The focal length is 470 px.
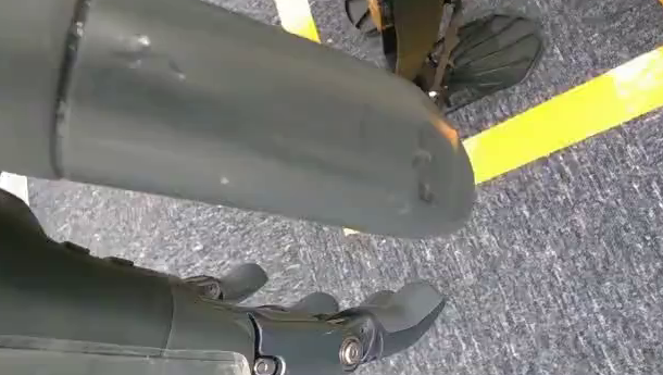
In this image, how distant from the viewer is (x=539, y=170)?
603mm

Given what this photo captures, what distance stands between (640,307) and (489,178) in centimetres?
22.2

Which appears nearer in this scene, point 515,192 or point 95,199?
point 515,192

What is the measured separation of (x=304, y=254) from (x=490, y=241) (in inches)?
12.20

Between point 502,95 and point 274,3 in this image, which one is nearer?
point 502,95

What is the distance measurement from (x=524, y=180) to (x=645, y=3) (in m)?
0.246

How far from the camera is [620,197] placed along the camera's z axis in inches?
21.70

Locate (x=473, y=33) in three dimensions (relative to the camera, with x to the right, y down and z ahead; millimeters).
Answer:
(196, -215, 654)

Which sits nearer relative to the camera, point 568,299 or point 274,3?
point 568,299

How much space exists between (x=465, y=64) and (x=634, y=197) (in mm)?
266

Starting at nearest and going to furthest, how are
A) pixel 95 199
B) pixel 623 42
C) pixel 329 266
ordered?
pixel 623 42, pixel 329 266, pixel 95 199

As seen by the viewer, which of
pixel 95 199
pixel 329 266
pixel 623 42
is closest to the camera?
pixel 623 42

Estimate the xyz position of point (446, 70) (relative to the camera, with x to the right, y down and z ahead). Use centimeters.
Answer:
(16.0, -16.5, 66.0)

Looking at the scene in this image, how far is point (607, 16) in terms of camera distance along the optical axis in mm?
573

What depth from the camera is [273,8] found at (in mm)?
889

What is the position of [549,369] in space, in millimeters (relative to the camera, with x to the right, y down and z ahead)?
(262, 219, 577)

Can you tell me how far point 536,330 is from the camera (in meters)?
0.589

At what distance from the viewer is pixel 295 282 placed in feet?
2.647

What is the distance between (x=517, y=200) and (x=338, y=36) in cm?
40.3

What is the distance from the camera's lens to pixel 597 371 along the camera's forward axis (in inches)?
21.61

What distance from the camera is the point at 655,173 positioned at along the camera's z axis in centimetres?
53.4

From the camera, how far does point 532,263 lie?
23.57 inches

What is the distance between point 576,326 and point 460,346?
147 mm
